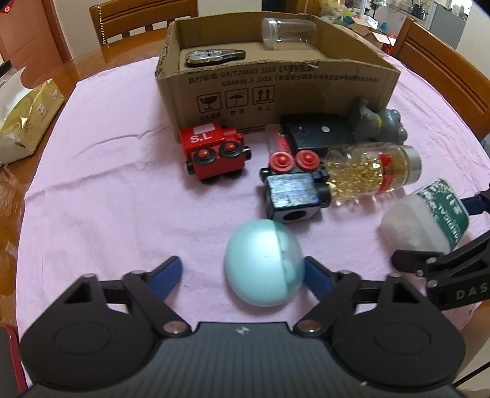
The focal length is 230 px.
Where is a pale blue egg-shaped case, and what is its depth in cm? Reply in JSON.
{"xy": [264, 262], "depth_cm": 13.5}
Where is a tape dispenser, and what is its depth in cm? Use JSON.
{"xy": [213, 57], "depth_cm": 26.4}
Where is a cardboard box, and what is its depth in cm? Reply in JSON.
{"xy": [276, 95], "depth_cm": 18.5}
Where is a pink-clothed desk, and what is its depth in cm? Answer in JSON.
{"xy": [92, 183], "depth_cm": 18.9}
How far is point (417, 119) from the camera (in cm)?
25.0
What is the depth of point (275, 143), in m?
0.20
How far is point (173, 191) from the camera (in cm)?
18.4
